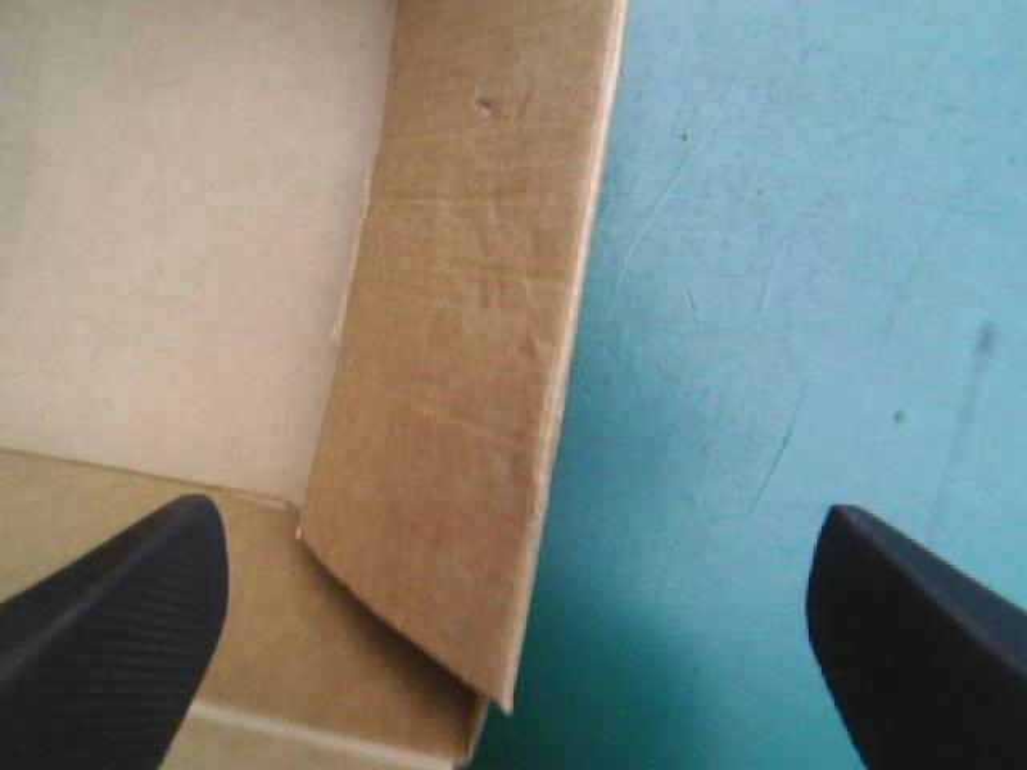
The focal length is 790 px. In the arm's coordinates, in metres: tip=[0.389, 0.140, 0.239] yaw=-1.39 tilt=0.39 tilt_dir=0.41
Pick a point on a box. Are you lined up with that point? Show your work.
Box: at (204, 153)
Spot straight below the gripper: (553, 449)
Error right in the image ≈ -0.123 m
Error up in the image ≈ 0.101 m
Image right, in the arm's axes = (cos(yaw), sin(yaw)) = (cos(-1.39), sin(-1.39)) = (0.180, -0.984)
Image up, in the arm's axes = (-sin(yaw), cos(yaw)) = (0.984, 0.180)
Move = error right × image right + error up × image up = -0.123 × (0.180, -0.984) + 0.101 × (0.984, 0.180) = (0.077, 0.139) m
New position = tip + move = (0.389, 0.140) + (0.077, 0.139) = (0.466, 0.279) m
Length of the move = √(0.077² + 0.139²) = 0.159 m
Lined up (within 0.02 m)? 0.159 ≥ 0.02, so no
